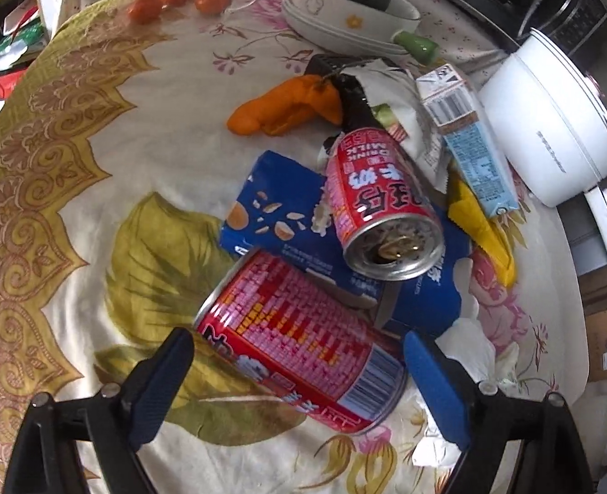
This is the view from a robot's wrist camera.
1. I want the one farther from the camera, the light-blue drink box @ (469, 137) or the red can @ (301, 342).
I'd go with the light-blue drink box.
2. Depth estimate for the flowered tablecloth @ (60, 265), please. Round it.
About 11 cm from the camera.
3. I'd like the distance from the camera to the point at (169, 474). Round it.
That's 9 cm.
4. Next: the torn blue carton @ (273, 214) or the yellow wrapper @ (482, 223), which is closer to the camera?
The torn blue carton, I think.
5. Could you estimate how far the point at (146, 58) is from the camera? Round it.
Somewhere near 18 cm.
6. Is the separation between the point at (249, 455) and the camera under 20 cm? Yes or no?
yes
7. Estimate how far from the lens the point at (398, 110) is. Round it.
15 cm.
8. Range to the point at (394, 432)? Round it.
14 cm from the camera.
